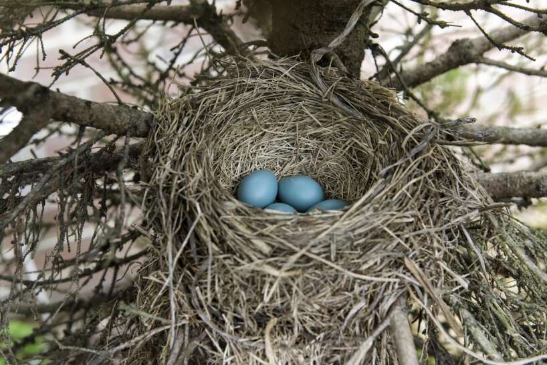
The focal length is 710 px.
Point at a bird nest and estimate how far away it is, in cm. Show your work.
Pixel: (330, 253)
Edge pixels: (149, 189), (543, 286)
Apparent size = √((543 - 149)² + (286 - 189)²) = 406 px
Actual size ≈ 20.5 cm
Depth = focal length · actual size / apparent size = 710 · 20.5 / 406 = 35.8 cm
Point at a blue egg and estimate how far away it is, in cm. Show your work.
Pixel: (300, 192)
Edge pixels: (278, 188), (324, 196)
Apparent size = √((324 - 278)² + (196 - 188)²) = 47 px
Actual size ≈ 2.9 cm
Depth = focal length · actual size / apparent size = 710 · 2.9 / 47 = 43.8 cm
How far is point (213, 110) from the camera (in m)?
0.410
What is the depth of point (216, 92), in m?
0.422
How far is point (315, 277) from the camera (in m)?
0.332
